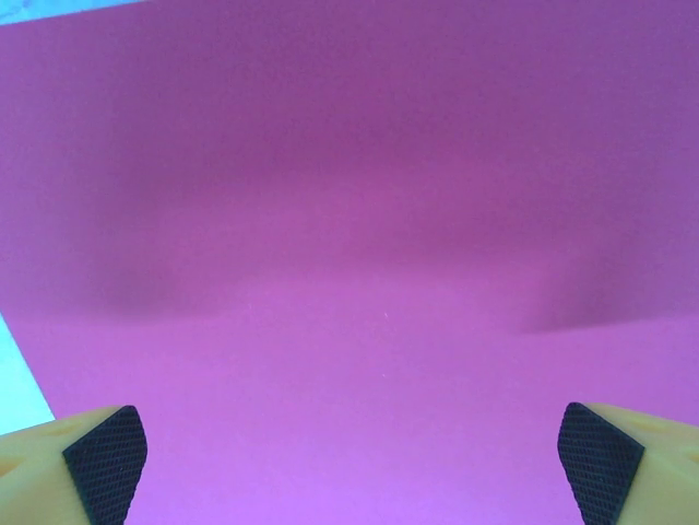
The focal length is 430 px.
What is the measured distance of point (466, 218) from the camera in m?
0.100

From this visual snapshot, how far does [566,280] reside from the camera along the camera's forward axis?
0.105 metres

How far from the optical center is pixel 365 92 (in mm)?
90

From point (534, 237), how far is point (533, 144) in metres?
0.022

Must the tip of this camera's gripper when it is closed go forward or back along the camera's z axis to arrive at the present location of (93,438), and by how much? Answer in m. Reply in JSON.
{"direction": "back", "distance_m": 0.017}

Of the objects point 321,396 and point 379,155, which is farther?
point 321,396

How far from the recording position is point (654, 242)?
0.100 metres

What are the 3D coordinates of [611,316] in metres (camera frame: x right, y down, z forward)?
(0.068, 0.013, 0.109)

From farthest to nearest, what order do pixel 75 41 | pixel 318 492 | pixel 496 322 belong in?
1. pixel 318 492
2. pixel 496 322
3. pixel 75 41

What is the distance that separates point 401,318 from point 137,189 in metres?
0.072

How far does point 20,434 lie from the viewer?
0.076m

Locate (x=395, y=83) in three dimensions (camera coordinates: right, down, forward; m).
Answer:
(0.011, -0.037, 0.089)

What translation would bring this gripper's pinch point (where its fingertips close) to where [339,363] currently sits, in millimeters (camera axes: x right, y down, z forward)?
(-3, -8, 25)

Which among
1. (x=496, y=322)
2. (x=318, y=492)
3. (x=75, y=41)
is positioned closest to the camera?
(x=75, y=41)

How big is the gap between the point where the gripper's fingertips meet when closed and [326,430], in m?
0.038

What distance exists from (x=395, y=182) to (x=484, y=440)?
3.25 inches

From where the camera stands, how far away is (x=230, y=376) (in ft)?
0.397

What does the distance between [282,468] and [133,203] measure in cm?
9.1

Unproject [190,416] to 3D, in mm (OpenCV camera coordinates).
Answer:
(-46, 45, 127)

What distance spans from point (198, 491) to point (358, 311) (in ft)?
0.284

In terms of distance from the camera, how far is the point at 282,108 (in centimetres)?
9.2

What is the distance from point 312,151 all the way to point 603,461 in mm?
83

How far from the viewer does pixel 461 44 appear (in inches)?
3.36

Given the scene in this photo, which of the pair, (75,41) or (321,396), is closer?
(75,41)

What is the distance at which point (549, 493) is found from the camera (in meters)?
0.135

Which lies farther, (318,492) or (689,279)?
(318,492)

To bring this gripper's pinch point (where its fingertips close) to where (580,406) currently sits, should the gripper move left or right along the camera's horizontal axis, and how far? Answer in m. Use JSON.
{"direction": "right", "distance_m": 0.046}
